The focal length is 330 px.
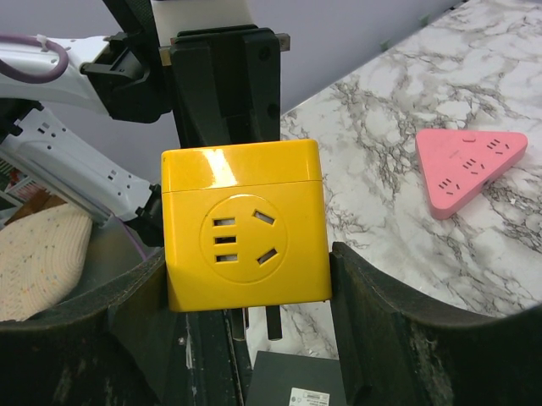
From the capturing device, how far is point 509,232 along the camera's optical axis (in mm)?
394

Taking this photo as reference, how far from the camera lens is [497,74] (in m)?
0.546

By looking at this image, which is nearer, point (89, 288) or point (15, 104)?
point (15, 104)

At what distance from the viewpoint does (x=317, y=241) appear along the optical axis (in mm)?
115

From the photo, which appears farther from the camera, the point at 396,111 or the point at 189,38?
the point at 396,111

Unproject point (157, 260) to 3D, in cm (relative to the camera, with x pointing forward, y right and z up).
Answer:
(11.7, -4.1, -1.9)

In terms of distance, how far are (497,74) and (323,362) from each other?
21.15 inches

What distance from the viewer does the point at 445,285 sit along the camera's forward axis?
393mm

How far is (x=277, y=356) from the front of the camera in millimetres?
413

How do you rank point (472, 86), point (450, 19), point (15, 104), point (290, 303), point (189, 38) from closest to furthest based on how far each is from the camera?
point (290, 303) → point (189, 38) → point (15, 104) → point (472, 86) → point (450, 19)

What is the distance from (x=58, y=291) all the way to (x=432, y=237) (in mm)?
742

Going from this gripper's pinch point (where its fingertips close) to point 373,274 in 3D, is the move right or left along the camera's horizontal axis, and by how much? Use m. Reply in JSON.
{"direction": "right", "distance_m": 0.036}

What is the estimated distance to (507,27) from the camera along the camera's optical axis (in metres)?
0.603

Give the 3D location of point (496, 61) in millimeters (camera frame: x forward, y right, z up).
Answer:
(565, 384, 249)

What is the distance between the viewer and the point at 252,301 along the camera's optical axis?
11.0 centimetres

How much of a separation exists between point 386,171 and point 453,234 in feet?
0.502

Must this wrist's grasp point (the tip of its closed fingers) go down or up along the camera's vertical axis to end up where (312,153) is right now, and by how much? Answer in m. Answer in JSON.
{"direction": "up", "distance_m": 0.038}

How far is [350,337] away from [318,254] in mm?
28

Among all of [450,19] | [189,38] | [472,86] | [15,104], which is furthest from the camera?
[450,19]

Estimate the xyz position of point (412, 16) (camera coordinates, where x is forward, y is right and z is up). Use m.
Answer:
(0.760, 0.323, 0.438)

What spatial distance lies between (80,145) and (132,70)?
24.5 cm

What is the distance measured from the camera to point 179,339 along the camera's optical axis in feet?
1.705

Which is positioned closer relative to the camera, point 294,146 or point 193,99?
point 294,146

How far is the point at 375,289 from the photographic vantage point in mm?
88

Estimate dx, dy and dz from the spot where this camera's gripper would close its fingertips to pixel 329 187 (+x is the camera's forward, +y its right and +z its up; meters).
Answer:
(0.426, 0.101, 0.051)

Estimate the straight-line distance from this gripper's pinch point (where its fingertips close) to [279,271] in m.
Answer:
0.038

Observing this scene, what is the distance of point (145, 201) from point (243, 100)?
1.250 ft
